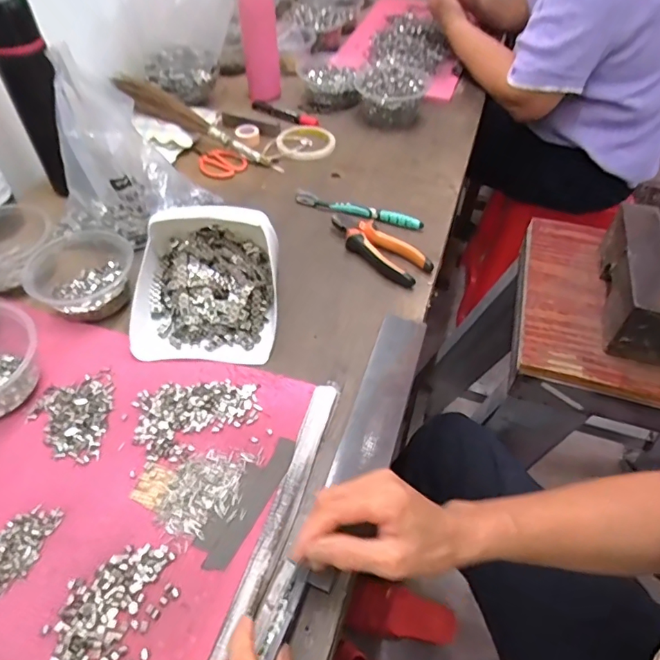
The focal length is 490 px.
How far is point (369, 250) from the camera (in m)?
0.624
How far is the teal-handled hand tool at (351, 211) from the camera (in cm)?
69.6
